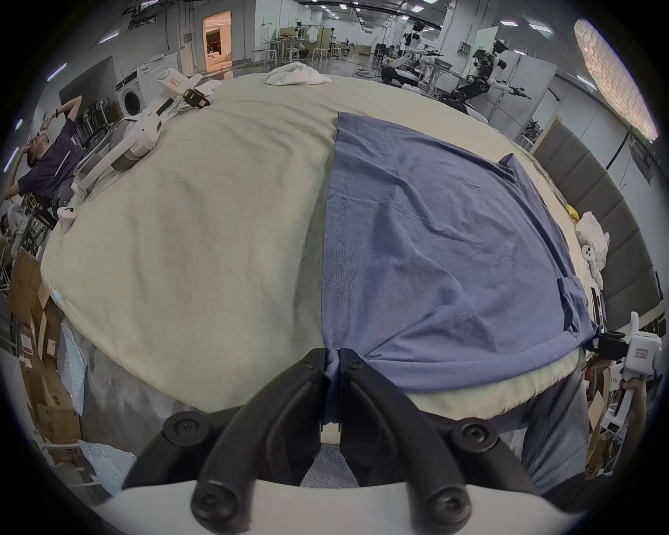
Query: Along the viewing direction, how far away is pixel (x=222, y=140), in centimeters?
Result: 26.2
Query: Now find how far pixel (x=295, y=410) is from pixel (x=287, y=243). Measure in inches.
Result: 5.8
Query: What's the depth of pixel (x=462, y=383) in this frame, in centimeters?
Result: 14.5
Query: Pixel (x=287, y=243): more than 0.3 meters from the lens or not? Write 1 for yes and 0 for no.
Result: 0
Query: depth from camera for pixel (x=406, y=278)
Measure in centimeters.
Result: 17.3
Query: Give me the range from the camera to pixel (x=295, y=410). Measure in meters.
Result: 0.063
